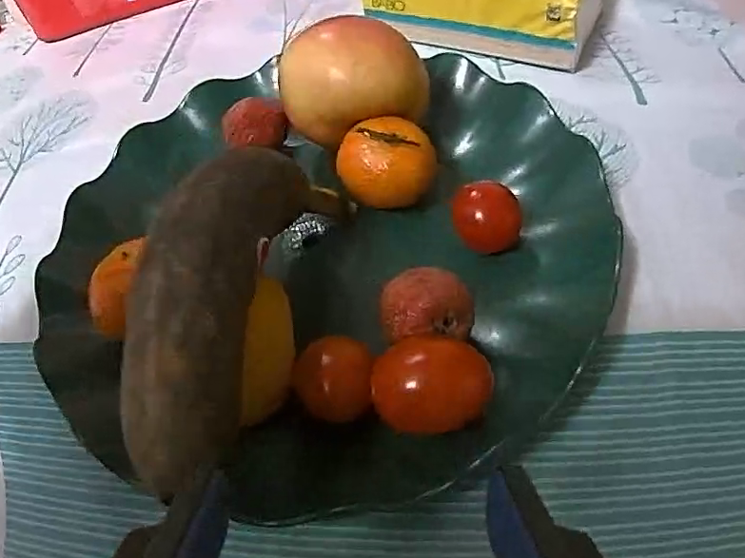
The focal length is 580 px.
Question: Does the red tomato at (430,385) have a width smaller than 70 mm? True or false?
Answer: true

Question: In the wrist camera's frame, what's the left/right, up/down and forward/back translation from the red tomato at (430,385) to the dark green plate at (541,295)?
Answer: right 47 mm; up 29 mm; forward 39 mm

